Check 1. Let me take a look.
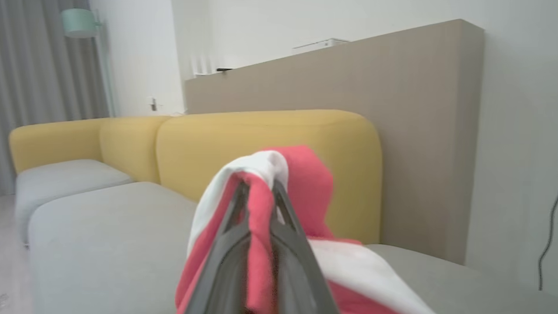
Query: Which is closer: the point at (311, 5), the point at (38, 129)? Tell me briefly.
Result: Closer: the point at (311, 5)
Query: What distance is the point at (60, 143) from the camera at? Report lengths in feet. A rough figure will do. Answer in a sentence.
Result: The depth is 7 ft.
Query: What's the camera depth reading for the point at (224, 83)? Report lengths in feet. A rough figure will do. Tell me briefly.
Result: 5 ft or so.
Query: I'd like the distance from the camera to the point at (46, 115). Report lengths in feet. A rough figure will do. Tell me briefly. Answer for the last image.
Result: Roughly 9 ft.
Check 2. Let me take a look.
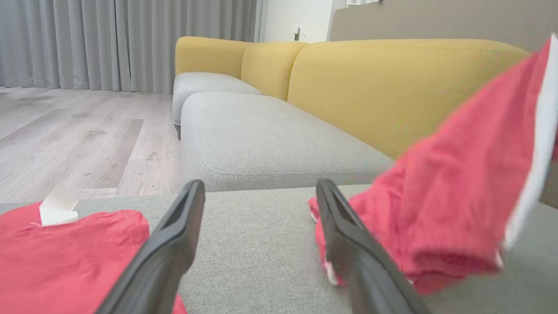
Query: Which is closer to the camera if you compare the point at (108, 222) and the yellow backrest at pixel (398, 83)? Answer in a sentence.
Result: The point at (108, 222) is the nearer one.
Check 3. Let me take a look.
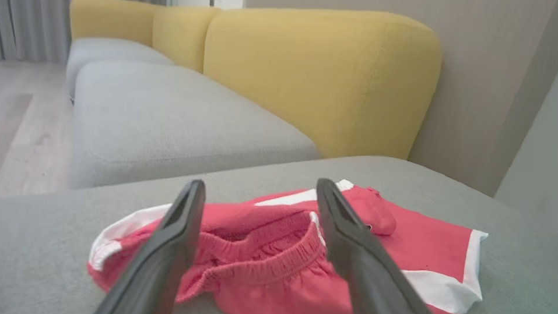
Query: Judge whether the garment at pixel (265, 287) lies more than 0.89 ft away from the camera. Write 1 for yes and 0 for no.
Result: 0
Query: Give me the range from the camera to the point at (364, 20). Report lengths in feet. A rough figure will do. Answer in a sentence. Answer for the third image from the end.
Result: The depth is 4 ft.
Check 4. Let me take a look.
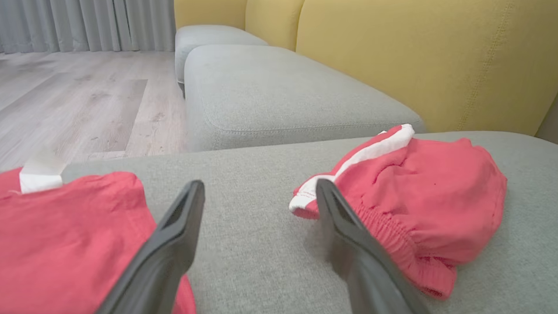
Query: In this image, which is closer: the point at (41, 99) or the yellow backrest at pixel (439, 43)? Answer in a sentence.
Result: The yellow backrest at pixel (439, 43) is the nearer one.
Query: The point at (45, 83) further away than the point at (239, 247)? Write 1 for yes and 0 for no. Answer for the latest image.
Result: 1
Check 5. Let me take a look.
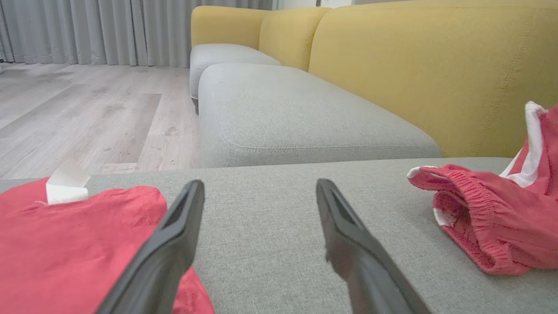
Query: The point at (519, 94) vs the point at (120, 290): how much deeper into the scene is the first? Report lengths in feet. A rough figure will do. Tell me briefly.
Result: Around 2 ft deeper.
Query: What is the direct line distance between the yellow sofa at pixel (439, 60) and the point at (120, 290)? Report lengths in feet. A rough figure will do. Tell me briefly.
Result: Roughly 3 ft in a straight line.
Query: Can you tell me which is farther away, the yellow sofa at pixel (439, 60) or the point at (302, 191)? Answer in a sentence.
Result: The yellow sofa at pixel (439, 60) is deeper.
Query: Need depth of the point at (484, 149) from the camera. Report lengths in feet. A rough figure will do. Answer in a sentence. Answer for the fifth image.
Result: I'd say 2 ft.
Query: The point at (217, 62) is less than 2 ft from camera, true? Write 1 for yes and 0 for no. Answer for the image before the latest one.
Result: 0
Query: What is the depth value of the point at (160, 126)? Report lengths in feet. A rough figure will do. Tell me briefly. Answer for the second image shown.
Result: Roughly 7 ft from the viewpoint.
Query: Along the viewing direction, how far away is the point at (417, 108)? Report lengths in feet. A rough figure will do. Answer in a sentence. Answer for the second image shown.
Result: The depth is 3 ft.
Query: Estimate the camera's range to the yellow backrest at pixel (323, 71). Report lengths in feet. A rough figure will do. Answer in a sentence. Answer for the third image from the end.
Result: That's 3 ft.
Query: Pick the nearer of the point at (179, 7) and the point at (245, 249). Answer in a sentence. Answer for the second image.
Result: The point at (245, 249) is nearer the lens.
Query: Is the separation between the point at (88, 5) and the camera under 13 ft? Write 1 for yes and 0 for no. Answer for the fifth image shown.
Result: 1
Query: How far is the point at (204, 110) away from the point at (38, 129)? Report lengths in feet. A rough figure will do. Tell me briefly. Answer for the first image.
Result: Just about 5 ft.
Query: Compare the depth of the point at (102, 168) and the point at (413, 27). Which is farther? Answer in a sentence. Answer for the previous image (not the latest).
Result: It's the point at (413, 27).
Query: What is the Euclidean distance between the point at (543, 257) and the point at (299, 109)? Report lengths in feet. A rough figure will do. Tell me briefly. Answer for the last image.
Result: ~2 ft
